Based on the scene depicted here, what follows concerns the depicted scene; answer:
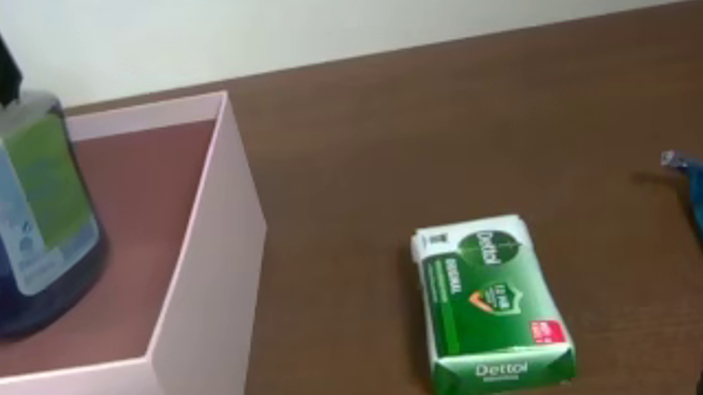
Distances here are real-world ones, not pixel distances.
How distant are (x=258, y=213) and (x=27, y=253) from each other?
12.7 cm

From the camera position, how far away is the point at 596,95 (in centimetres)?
49.7

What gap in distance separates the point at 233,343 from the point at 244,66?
0.364m

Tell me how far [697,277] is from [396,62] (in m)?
0.325

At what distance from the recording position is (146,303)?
39.0 centimetres

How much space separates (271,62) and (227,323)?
362 millimetres

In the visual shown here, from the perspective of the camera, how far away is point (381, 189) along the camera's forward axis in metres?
0.445

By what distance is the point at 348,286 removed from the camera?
376 millimetres

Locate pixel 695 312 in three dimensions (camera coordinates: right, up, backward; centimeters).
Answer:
(15.0, -5.0, -32.4)

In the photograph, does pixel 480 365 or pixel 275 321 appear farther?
pixel 275 321

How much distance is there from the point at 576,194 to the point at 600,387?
0.448ft

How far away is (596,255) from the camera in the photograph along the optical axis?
0.364 metres

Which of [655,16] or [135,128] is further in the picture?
[655,16]

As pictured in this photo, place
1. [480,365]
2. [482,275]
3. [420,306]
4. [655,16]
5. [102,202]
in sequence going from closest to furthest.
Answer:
[480,365]
[482,275]
[420,306]
[102,202]
[655,16]

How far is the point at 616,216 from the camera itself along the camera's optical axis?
0.388 meters

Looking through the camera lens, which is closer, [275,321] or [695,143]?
[275,321]

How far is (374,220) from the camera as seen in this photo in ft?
1.378

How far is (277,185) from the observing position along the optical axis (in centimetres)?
47.0

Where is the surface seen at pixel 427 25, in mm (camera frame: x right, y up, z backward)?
(65, 150, -614)

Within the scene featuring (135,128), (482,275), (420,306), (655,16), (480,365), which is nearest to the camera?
(480,365)

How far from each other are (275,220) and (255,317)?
0.083 meters

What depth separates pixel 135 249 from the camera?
0.434 metres

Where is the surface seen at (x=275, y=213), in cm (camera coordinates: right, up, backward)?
(-4.8, -1.0, -44.3)
